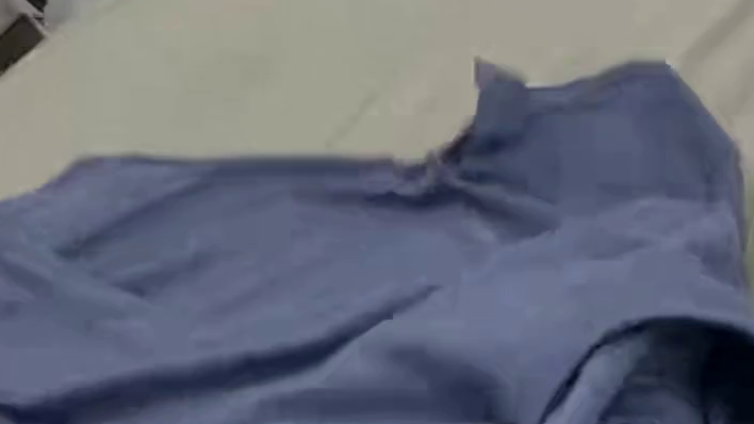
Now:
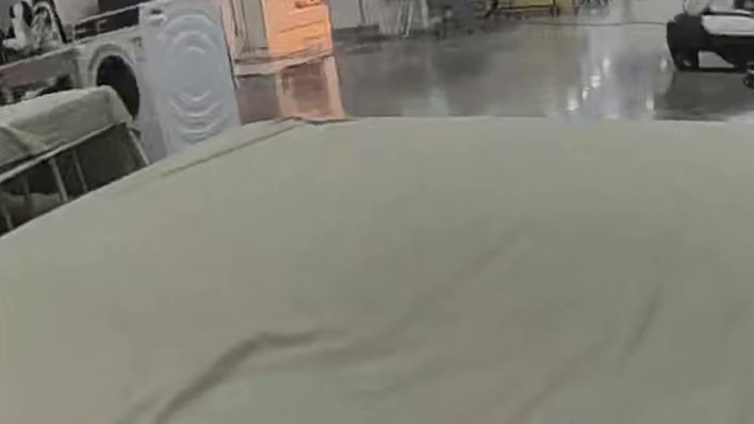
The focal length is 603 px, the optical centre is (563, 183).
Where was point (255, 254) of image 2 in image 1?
[75, 119]
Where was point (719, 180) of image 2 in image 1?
out of view
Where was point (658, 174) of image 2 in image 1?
out of view
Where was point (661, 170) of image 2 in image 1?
out of view
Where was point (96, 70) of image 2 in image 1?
out of view
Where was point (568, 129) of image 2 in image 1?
out of view
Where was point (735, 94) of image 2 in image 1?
out of view
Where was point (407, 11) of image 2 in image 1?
out of view
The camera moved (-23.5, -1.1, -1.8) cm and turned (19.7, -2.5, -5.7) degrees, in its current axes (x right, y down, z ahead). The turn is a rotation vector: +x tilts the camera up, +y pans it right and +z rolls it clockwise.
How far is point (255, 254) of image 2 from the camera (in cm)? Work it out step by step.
Same point in image 1: (75, 119)
Lens distortion: too large to triangulate
Estimated depth: about 66.4 cm
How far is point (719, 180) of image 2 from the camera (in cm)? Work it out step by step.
Same point in image 1: out of view, so can't triangulate
Estimated depth: about 80.0 cm
